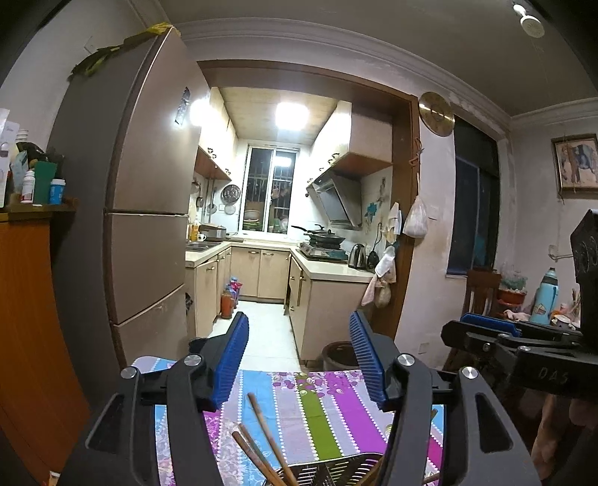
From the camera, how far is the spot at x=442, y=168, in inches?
Close to 51 in.
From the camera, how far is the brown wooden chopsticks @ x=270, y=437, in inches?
Close to 13 in.
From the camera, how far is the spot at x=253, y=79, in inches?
Close to 47 in.
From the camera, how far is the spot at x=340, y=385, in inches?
Close to 20 in.
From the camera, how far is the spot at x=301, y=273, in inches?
Close to 76 in.
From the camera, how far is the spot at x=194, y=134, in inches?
Close to 36 in.
